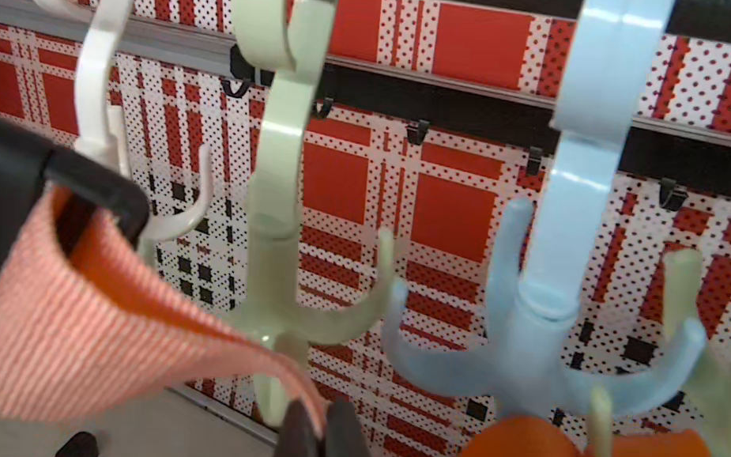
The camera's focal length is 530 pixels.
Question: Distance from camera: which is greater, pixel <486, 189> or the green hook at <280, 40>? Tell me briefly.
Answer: Probably pixel <486, 189>.

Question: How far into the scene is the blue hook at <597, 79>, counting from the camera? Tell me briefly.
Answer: It's about 10.4cm away.

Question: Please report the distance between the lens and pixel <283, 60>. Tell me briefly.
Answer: 12.9cm or so.

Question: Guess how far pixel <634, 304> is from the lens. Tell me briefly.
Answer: It's 47.2cm away.

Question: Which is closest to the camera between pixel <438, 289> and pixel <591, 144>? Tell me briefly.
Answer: Going with pixel <591, 144>.

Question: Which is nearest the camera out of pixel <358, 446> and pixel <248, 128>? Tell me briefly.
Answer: Pixel <358, 446> is nearer.

